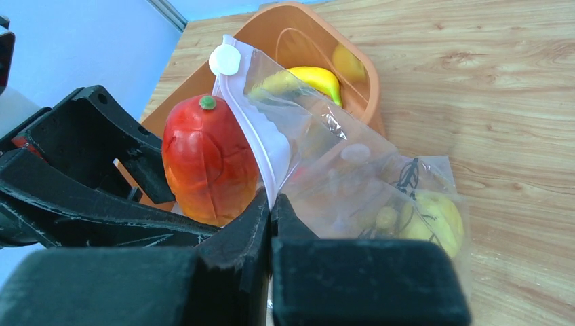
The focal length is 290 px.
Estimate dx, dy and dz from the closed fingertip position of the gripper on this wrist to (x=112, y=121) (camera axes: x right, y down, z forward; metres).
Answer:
(-0.106, -0.044, 0.038)

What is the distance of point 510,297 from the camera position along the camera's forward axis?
0.308 meters

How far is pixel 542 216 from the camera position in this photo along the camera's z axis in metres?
0.319

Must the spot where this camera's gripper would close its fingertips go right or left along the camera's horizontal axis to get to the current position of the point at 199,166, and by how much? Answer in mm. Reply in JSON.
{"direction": "left", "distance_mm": 33}

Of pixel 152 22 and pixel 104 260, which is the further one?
pixel 152 22

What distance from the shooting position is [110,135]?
0.195 m

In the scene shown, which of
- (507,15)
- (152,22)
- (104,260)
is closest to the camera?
(104,260)

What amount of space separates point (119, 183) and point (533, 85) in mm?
483

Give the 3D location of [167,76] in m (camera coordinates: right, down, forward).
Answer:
(-0.331, -0.240, 0.820)

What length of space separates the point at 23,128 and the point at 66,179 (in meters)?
0.042

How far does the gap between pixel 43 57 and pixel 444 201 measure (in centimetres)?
84.5

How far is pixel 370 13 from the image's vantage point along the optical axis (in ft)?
1.795

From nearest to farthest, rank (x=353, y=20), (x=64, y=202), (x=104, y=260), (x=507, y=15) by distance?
(x=104, y=260)
(x=64, y=202)
(x=507, y=15)
(x=353, y=20)

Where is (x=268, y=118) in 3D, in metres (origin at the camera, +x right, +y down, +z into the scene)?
(-0.008, -0.021, 0.146)

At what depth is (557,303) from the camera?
0.290 metres

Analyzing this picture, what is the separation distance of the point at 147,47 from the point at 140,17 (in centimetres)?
7.9

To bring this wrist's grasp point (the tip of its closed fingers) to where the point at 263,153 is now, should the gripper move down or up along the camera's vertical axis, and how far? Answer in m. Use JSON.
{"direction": "up", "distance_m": 0.021}

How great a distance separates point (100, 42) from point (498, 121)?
0.871m

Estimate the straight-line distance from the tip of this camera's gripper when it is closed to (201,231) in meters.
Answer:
0.054

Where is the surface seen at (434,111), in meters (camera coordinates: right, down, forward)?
(0.217, -0.072, 0.419)

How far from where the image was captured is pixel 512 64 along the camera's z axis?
1.288 feet

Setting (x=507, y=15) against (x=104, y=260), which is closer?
(x=104, y=260)

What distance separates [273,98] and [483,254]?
0.322 m

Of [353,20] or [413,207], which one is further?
[353,20]

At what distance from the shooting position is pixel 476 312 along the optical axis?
31.6 centimetres

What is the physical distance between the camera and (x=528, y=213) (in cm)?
32.6

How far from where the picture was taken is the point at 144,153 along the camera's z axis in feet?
0.661
